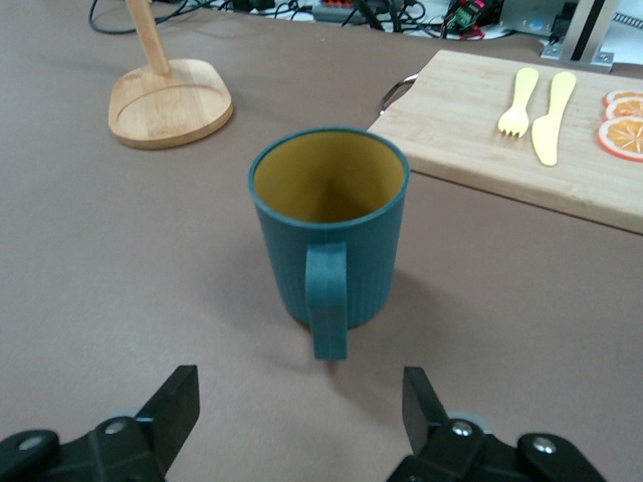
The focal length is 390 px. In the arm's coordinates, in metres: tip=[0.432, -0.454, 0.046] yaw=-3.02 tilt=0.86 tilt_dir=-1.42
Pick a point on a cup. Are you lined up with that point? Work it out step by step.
Cup: at (327, 186)
Going straight down, the gripper lands at: (310, 435)
Error right in the picture: about 0.013 m
Error up in the picture: about 0.133 m
Picture right, in the arm's axes = (cos(yaw), sin(yaw)) = (cos(-3.02), sin(-3.02)) = (-0.993, -0.121)
Picture up, in the arm's axes = (-sin(yaw), cos(yaw)) = (0.121, -0.993)
Move = error right * picture right + error up * picture up = 0.013 * (-0.993, -0.121) + 0.133 * (0.121, -0.993) = (0.003, -0.134) m
New position = tip + move = (0.432, -0.454) + (0.003, -0.134) = (0.435, -0.588) m
Distance to move = sqrt(0.003^2 + (-0.134)^2) = 0.134 m
Lined up (within 0.02 m)? 0.134 >= 0.02, so no
